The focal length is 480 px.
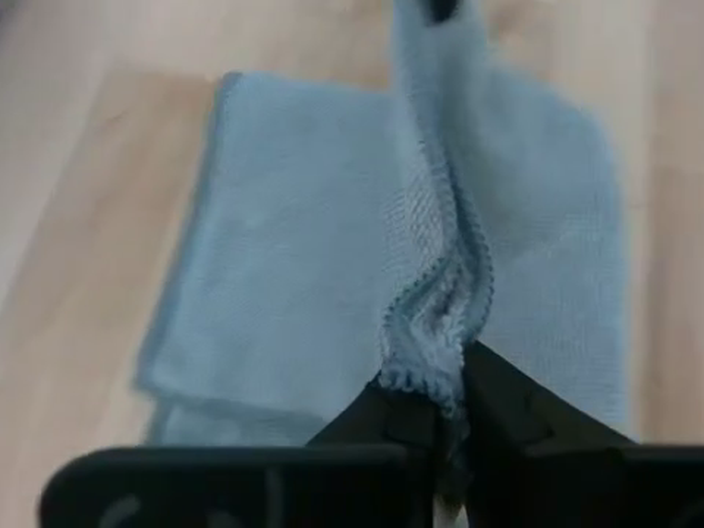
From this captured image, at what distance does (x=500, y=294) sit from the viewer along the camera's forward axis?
0.165 meters

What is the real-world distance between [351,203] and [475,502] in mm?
128

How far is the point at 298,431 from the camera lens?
16.3cm

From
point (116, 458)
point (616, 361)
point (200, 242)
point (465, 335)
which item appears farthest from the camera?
point (200, 242)

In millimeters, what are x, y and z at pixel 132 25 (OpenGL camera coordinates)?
(-96, 105, -218)

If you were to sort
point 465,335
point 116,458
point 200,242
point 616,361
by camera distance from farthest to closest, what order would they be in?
point 200,242
point 616,361
point 465,335
point 116,458

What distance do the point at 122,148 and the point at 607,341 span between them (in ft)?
0.665

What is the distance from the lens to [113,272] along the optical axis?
0.184 m

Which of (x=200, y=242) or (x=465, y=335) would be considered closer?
(x=465, y=335)

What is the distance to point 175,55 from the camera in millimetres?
213

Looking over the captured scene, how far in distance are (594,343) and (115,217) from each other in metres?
0.186

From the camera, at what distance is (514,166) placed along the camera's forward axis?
0.182m

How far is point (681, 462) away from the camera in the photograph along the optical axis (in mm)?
32

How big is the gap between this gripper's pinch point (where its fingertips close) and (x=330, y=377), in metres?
0.069

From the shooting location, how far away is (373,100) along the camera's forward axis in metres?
0.202

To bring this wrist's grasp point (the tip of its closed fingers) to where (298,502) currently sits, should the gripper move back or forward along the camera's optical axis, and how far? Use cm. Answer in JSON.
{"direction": "back", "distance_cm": 7.2}

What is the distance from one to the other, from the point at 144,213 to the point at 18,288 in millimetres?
51

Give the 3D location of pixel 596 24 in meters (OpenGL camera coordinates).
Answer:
(0.116, 0.114, -0.215)

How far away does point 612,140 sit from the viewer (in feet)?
0.644

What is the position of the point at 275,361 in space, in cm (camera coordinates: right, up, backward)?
(-2.7, -3.5, -17.1)

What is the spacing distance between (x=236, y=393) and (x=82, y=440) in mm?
52

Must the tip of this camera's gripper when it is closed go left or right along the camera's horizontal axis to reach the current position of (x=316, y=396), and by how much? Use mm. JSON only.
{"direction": "left", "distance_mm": 33}

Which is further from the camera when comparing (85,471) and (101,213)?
(101,213)

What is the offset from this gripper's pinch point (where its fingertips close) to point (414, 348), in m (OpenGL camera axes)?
(-0.009, 0.004, 0.019)

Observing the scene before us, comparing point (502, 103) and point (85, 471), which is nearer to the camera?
point (85, 471)

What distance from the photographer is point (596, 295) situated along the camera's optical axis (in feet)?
0.554

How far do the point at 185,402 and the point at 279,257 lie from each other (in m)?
0.060
